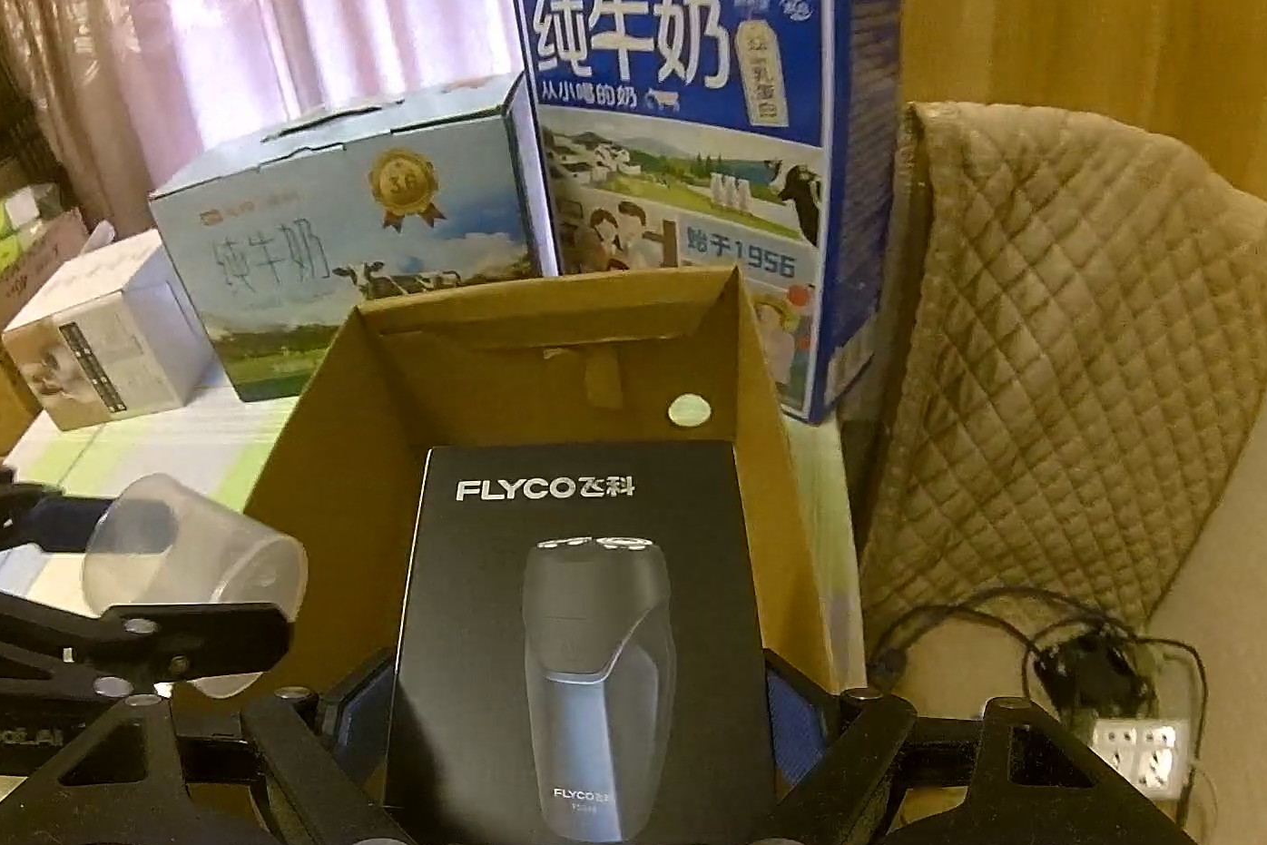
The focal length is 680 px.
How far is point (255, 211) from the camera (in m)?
0.399
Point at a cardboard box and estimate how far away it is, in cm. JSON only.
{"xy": [319, 215], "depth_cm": 40.5}
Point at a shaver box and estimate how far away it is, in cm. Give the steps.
Location: (581, 665)
Edge pixels: (400, 635), (761, 650)
Size in the image = √((761 − 400)² + (650 − 635)²) = 361 px
Real size ≈ 6.9 cm
Distance from the camera = focal length × real size / size in the image = 680 × 6.9 / 361 = 13.0 cm
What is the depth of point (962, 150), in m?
0.349
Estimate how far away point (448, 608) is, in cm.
13.0
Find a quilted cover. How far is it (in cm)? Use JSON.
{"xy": [1105, 301], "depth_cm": 38.9}
